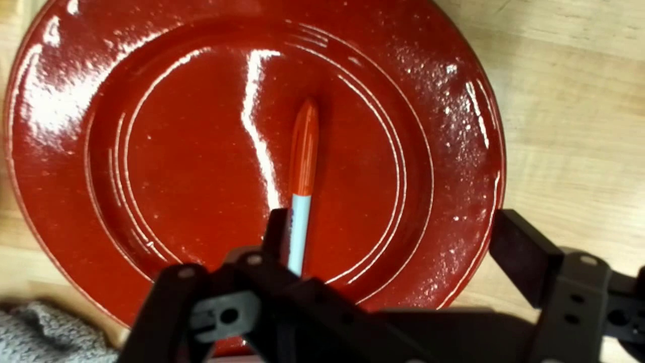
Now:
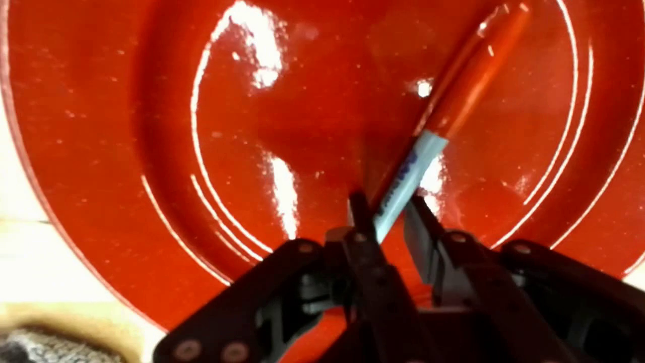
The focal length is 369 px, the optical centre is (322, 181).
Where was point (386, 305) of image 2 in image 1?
on the gripper
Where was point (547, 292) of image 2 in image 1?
on the gripper
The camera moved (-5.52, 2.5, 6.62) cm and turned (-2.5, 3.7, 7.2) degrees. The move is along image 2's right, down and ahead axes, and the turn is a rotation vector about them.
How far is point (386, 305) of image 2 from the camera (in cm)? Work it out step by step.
Match in image 1: it moves with the camera, so can't triangulate
Depth by eye ≈ 8.7 cm
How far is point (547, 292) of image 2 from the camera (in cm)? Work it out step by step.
Match in image 1: it moves with the camera, so can't triangulate
Depth by eye ≈ 11.2 cm
